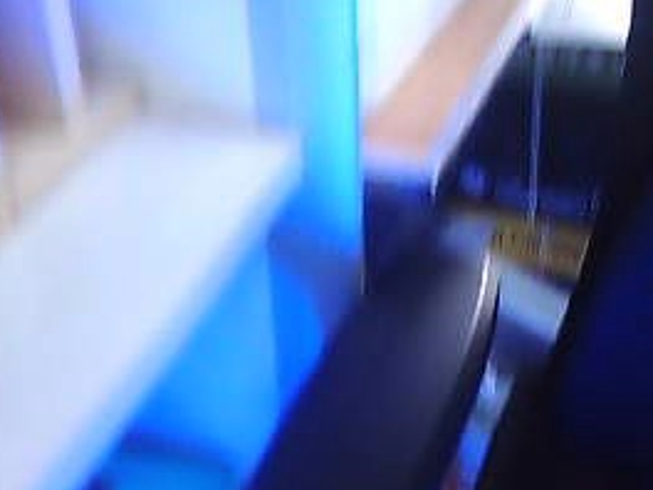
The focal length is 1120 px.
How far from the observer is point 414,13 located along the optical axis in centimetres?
69.6

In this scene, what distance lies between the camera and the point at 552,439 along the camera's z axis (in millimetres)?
749

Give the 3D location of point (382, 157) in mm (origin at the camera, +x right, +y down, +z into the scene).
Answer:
(32, -50, 637)

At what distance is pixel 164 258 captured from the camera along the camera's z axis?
505 mm

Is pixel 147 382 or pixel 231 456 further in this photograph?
pixel 231 456

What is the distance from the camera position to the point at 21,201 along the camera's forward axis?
0.527 metres

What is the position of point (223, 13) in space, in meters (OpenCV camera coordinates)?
(-0.051, -0.113, 0.546)

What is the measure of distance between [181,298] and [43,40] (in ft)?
0.454

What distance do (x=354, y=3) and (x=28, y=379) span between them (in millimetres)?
222

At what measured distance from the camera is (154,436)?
0.765m

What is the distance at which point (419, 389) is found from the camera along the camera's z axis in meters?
0.567

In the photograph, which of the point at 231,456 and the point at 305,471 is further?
the point at 231,456

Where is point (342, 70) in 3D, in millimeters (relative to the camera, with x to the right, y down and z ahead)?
(8, -85, 544)

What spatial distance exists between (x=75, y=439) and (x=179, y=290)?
8.3 cm

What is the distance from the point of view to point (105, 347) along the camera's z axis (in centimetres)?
46.4

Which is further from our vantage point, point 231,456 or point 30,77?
point 231,456

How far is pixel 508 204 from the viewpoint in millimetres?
1278

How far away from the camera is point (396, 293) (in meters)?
0.626

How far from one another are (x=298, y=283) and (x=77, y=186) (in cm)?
14.7

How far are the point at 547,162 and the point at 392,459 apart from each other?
752 millimetres

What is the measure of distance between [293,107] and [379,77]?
4.52 inches
